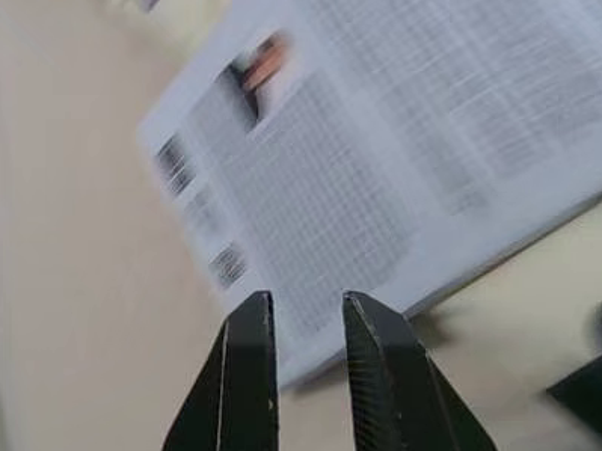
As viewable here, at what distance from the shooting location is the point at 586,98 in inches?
7.33

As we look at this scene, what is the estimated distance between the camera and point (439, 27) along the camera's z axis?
21.2 centimetres

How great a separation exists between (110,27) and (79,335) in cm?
20.8

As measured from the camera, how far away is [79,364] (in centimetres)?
33.3

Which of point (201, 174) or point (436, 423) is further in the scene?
point (201, 174)

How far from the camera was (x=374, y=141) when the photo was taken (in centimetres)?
22.6

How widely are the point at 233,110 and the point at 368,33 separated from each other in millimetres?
71

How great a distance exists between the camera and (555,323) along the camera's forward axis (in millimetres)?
197

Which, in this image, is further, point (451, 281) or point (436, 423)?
point (451, 281)

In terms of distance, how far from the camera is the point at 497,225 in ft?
0.67

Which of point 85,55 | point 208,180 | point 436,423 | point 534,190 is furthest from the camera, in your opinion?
point 85,55

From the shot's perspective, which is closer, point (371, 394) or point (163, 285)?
point (371, 394)

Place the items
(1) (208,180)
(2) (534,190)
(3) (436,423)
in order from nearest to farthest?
(3) (436,423)
(2) (534,190)
(1) (208,180)

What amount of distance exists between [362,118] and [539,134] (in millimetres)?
62

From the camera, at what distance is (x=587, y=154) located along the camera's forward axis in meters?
0.18

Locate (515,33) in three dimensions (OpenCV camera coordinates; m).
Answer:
(0.068, -0.061, 0.201)

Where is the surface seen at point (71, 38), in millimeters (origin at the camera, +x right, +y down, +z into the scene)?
(-163, -133, 425)

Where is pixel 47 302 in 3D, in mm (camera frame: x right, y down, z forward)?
(-153, 46, 359)

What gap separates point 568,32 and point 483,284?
0.273 ft

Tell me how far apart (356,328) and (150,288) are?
0.24m

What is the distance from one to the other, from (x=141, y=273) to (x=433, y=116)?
188 millimetres

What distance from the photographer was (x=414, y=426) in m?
0.08

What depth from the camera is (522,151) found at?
199mm
